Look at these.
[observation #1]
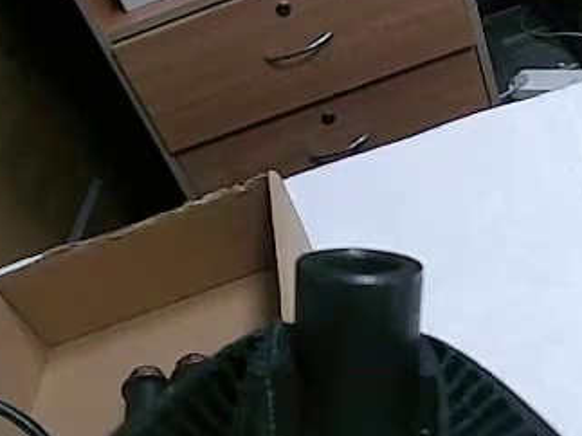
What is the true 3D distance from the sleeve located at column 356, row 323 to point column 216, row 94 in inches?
About 35.5 inches

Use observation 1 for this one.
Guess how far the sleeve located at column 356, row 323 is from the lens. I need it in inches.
About 5.0 inches

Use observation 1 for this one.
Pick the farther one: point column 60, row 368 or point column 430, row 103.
Point column 430, row 103

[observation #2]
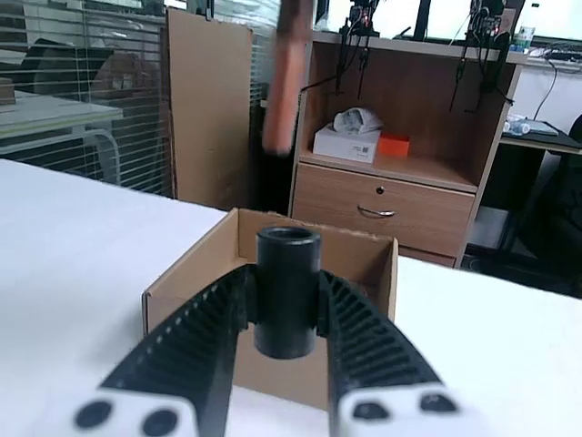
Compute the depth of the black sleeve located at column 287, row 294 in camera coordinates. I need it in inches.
About 4.7 inches

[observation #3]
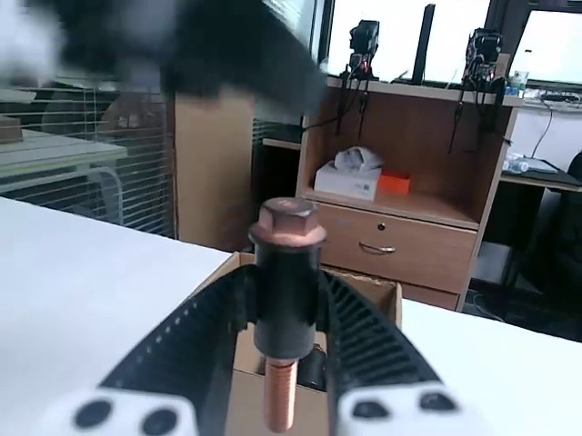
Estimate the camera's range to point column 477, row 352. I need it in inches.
About 13.1 inches

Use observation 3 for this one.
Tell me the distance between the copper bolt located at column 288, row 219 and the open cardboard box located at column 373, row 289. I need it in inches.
About 9.5 inches

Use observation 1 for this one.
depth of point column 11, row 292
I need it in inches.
About 14.9 inches

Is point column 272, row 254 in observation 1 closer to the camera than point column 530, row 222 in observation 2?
Yep

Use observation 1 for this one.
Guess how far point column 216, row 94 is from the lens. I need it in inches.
About 39.7 inches

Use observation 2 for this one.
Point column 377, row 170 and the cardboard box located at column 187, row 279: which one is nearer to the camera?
The cardboard box located at column 187, row 279

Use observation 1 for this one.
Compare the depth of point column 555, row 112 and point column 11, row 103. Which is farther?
Point column 11, row 103

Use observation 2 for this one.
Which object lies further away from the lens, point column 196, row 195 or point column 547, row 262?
Point column 547, row 262

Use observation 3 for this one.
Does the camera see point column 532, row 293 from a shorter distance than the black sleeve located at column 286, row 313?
Nope

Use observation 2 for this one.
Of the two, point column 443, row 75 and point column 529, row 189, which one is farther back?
Point column 529, row 189

